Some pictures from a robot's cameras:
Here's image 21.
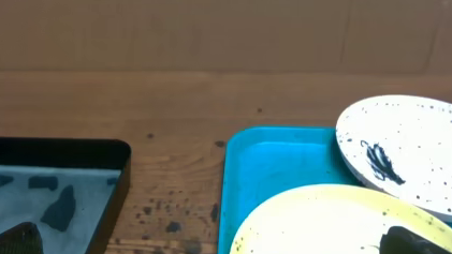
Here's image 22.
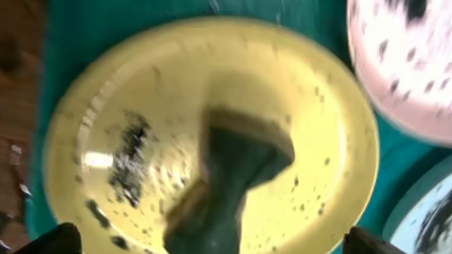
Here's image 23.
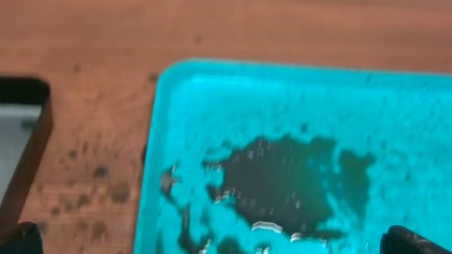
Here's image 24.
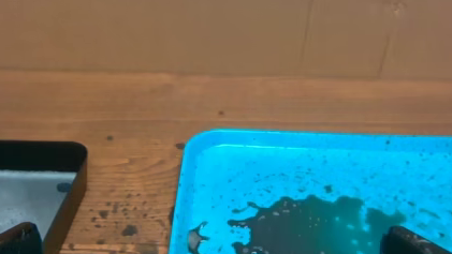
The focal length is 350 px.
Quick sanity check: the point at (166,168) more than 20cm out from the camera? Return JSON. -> {"result": true}
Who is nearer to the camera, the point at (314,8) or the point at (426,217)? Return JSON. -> {"result": "point at (426,217)"}
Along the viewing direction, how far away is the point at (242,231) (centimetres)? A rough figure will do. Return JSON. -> {"result_cm": 31}
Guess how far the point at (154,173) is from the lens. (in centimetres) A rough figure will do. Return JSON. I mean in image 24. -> {"result_cm": 37}
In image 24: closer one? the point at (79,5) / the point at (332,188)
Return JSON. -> {"result": "point at (332,188)"}
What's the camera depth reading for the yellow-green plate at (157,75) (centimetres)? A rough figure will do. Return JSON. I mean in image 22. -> {"result_cm": 18}
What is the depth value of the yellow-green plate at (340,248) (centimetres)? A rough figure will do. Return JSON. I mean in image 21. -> {"result_cm": 29}
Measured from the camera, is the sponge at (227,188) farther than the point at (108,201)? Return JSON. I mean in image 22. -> {"result": false}
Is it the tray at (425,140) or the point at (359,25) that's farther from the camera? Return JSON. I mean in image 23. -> {"result": "point at (359,25)"}
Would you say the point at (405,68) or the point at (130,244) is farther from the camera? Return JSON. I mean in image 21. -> {"result": "point at (405,68)"}
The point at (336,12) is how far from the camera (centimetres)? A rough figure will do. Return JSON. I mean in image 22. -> {"result_cm": 18}
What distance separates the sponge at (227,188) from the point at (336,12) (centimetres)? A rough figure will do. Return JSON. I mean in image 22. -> {"result_cm": 11}
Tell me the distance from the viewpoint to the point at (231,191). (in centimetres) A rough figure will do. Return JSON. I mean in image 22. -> {"result_cm": 18}
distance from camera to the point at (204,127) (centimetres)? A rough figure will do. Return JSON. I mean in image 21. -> {"result_cm": 45}
